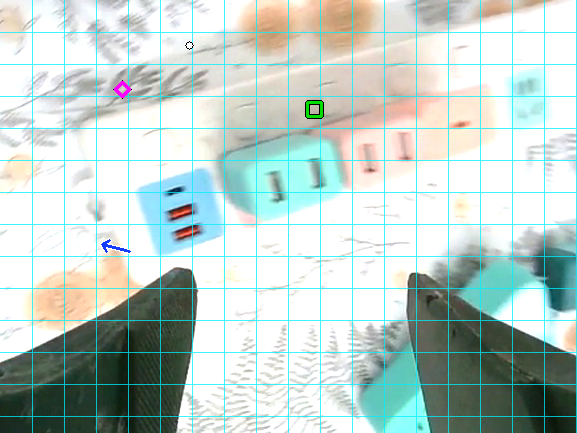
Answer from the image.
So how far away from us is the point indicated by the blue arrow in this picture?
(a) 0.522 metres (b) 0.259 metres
(b) 0.259 metres
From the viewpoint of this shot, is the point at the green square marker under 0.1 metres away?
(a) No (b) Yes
(a) No
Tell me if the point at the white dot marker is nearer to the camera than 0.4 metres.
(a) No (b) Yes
(b) Yes
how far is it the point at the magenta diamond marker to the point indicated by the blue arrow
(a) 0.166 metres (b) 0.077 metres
(b) 0.077 metres
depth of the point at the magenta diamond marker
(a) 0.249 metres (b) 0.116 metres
(a) 0.249 metres
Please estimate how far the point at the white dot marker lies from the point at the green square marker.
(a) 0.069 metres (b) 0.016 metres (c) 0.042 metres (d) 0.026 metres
(a) 0.069 metres
